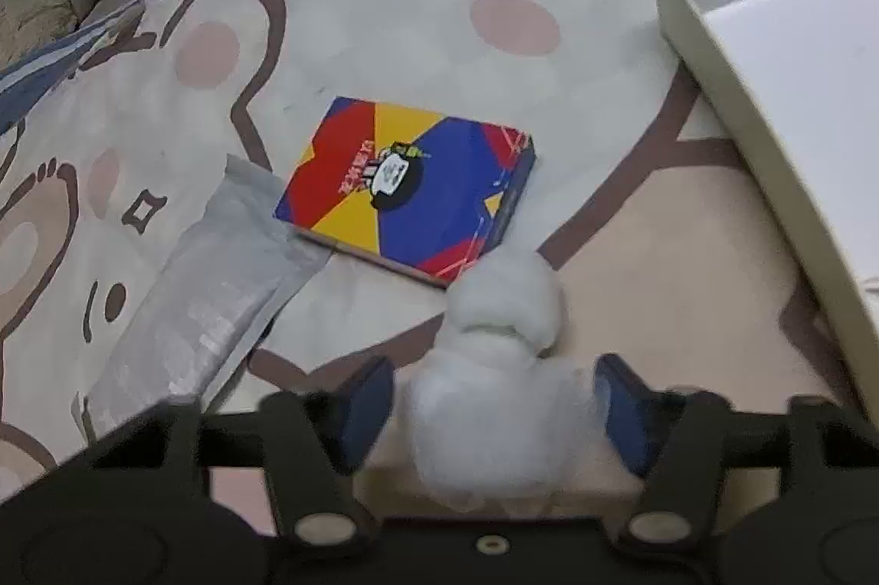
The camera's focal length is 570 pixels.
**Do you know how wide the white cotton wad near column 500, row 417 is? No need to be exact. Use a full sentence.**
For the white cotton wad near column 500, row 417, the width is 5 cm.

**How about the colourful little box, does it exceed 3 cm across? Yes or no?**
Yes.

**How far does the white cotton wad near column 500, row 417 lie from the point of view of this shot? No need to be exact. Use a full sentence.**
The depth at the white cotton wad near column 500, row 417 is 14 cm.

